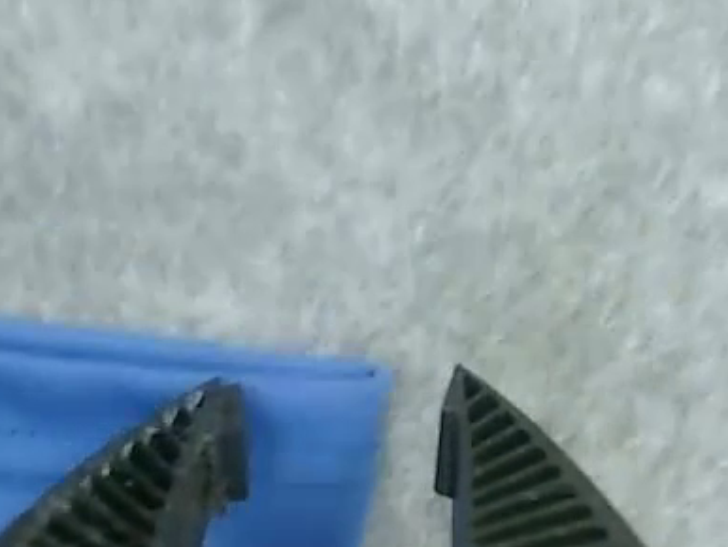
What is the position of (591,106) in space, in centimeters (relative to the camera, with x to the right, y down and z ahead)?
(3.8, -2.8, 14.4)

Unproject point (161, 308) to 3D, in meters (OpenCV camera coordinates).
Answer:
(-0.032, 0.006, 0.133)

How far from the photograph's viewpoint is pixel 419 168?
13.9 cm

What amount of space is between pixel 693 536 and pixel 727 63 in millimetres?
87

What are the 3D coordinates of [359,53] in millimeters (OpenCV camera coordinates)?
(-1, -34, 133)

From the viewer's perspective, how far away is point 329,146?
13.5 cm

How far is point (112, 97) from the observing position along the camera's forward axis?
0.126m

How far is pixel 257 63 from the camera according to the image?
0.130 meters

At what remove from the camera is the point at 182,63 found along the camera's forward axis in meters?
0.127

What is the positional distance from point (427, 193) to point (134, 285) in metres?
0.049

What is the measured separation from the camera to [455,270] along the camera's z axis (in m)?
0.144

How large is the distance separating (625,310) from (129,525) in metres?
0.095

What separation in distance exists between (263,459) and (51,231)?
48mm

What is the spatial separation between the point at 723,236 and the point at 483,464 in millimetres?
73

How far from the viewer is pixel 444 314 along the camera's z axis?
0.475 feet

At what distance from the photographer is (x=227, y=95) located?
130mm

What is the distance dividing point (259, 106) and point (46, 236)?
3.8 centimetres

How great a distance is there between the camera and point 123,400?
5.07 inches
